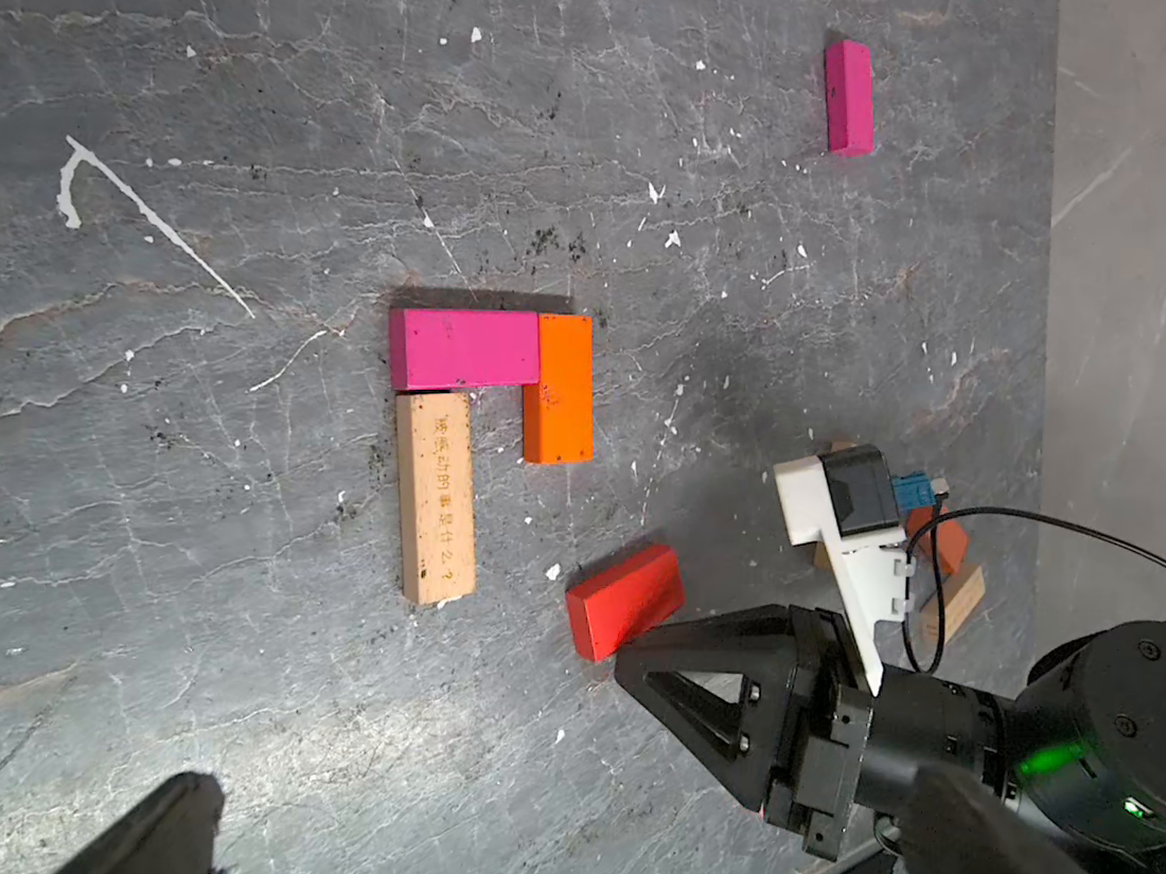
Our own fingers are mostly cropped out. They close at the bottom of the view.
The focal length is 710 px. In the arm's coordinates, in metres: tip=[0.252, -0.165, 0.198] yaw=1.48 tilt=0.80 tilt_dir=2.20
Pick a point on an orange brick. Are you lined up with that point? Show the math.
Orange brick: pixel (564, 394)
Where the gripper would land if lowered straight down: (232, 587)
Offset right in the picture ≈ 0.128 m
Offset up in the picture ≈ 0.064 m
Picture right, in the arm's axes = (cos(yaw), sin(yaw)) = (cos(1.48), sin(1.48)) = (0.091, 0.996)
Picture up, in the arm's axes = (-sin(yaw), cos(yaw)) = (-0.996, 0.091)
Move = offset right * picture right + offset up * picture up = 0.128 * (0.091, 0.996) + 0.064 * (-0.996, 0.091) = (-0.052, 0.133) m
Target = tip + move = (0.252, -0.165) + (-0.052, 0.133) = (0.200, -0.032) m
Length of the move = sqrt((-0.052)^2 + 0.133^2) = 0.143 m
Lined up (within 0.02 m)? 0.143 >= 0.02, so no
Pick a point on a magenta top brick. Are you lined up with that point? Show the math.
Magenta top brick: pixel (452, 350)
Where the gripper would land if lowered straight down: (232, 587)
Offset right in the picture ≈ 0.073 m
Offset up in the picture ≈ 0.078 m
Picture right, in the arm's axes = (cos(yaw), sin(yaw)) = (cos(1.48), sin(1.48)) = (0.091, 0.996)
Picture up, in the arm's axes = (-sin(yaw), cos(yaw)) = (-0.996, 0.091)
Move = offset right * picture right + offset up * picture up = 0.073 * (0.091, 0.996) + 0.078 * (-0.996, 0.091) = (-0.071, 0.080) m
Target = tip + move = (0.252, -0.165) + (-0.071, 0.080) = (0.181, -0.085) m
Length of the move = sqrt((-0.071)^2 + 0.080^2) = 0.107 m
Lined up (within 0.02 m)? 0.107 >= 0.02, so no
